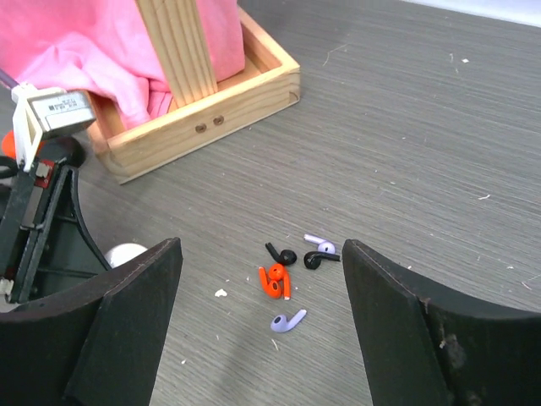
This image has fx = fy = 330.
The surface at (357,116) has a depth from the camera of 39.1 centimetres.
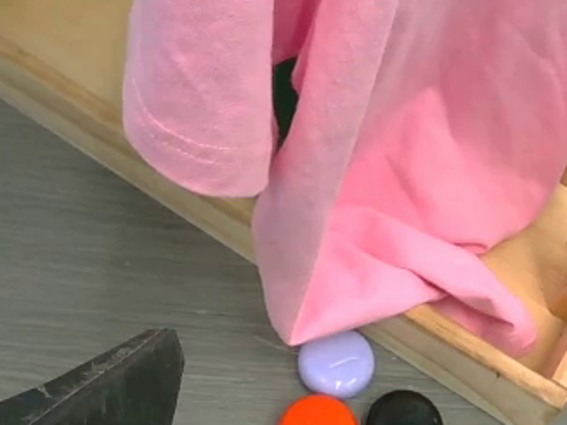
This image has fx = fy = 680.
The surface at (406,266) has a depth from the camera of 42.2 centimetres.
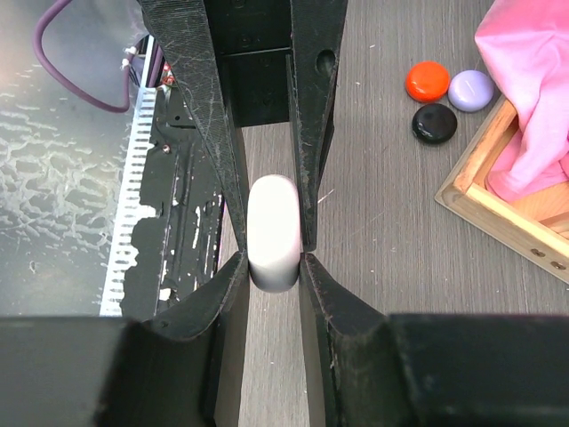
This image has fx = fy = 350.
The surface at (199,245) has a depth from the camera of 40.3 centimetres.
